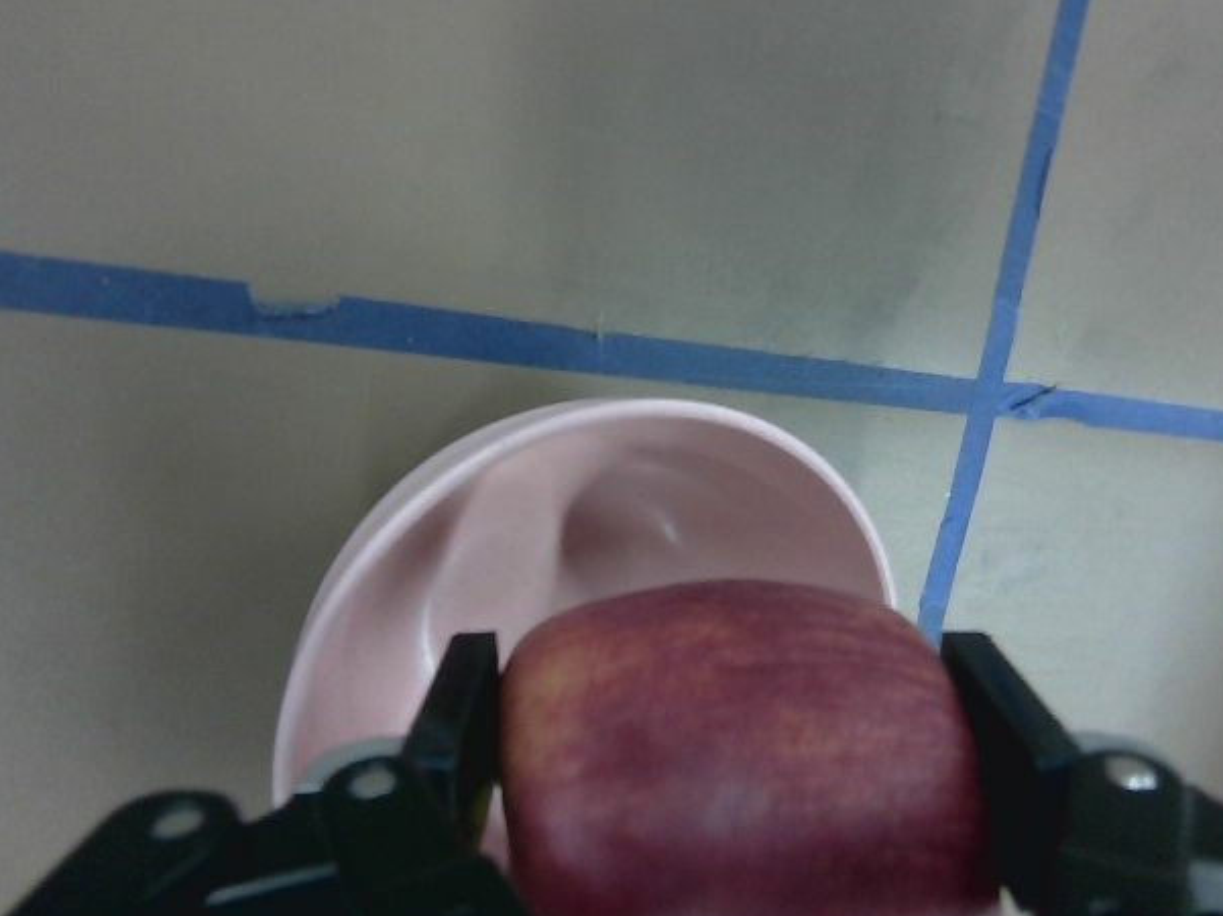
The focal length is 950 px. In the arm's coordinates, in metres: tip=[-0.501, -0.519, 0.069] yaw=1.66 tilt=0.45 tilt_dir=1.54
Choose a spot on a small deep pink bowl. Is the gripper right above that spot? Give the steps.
Small deep pink bowl: at (572, 503)
Spot straight below the gripper: (718, 679)
Gap right in the image ≈ 0.000 m
Gap up in the image ≈ 0.010 m
Image right, in the arm's axes = (cos(yaw), sin(yaw)) = (cos(1.66), sin(1.66)) = (-0.089, 0.996)
Image up, in the arm's axes = (-sin(yaw), cos(yaw)) = (-0.996, -0.089)
Move = gap right × image right + gap up × image up = 0.000 × (-0.089, 0.996) + 0.010 × (-0.996, -0.089) = (-0.010, -0.001) m
New position = tip + move = (-0.501, -0.519) + (-0.010, -0.001) = (-0.511, -0.520) m
Distance to move = √((-0.010)² + (-0.001)²) = 0.010 m
Lined up (within 0.02 m)? 0.010 < 0.02, so yes
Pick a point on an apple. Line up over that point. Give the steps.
Apple: at (739, 758)
Spot straight below the gripper: (718, 679)
Gap right in the image ≈ -0.017 m (measured parallel to the ground, though from here the point appears right of the landing spot)
Gap up in the image ≈ 0.011 m (measured parallel to the ground, though from here the point appears below the landing spot)
Image right, in the arm's axes = (cos(yaw), sin(yaw)) = (cos(1.66), sin(1.66)) = (-0.089, 0.996)
Image up, in the arm's axes = (-sin(yaw), cos(yaw)) = (-0.996, -0.089)
Move = gap right × image right + gap up × image up = -0.017 × (-0.089, 0.996) + 0.011 × (-0.996, -0.089) = (-0.009, -0.018) m
New position = tip + move = (-0.501, -0.519) + (-0.009, -0.018) = (-0.510, -0.537) m
Distance to move = √((-0.009)² + (-0.018)²) = 0.02012 m
Lined up before the move (within 0.02 m)? 0.02012 ≥ 0.02, so no
